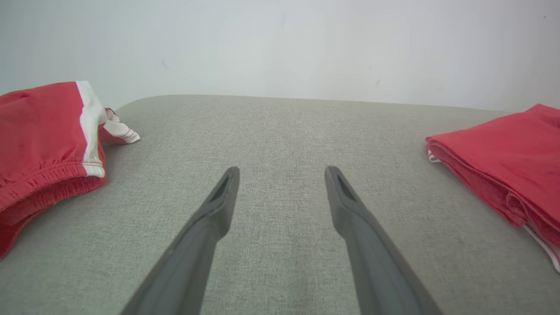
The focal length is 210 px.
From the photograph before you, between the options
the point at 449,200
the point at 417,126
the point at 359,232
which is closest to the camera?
the point at 359,232

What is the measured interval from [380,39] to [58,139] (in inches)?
25.34

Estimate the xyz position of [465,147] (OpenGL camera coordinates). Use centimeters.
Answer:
(20.0, 2.1, -21.9)

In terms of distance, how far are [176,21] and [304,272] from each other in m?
0.633

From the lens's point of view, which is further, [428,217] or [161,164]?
[161,164]

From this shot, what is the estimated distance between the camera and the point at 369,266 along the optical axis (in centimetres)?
6.5

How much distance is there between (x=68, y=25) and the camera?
0.519 meters

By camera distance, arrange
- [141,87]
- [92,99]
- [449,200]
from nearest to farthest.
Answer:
[449,200], [92,99], [141,87]

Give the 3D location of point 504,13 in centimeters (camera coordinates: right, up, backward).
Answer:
(54.8, 37.5, -46.3)

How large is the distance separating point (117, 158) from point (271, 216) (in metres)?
0.216

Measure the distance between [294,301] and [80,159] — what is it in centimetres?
23.4

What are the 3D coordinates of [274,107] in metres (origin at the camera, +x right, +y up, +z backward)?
(-0.009, 0.109, -0.384)

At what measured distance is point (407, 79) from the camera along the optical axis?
22.37 inches

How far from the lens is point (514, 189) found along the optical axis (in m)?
0.169

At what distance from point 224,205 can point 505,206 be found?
26.4 centimetres

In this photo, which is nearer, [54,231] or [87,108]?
[54,231]

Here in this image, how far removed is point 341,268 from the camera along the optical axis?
0.542ft

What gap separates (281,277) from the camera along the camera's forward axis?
16.1 centimetres

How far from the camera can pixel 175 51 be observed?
553 millimetres

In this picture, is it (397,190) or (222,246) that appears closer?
(222,246)

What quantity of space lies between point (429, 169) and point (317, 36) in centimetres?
44.0

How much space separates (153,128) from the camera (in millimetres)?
320

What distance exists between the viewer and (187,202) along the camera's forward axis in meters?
0.207
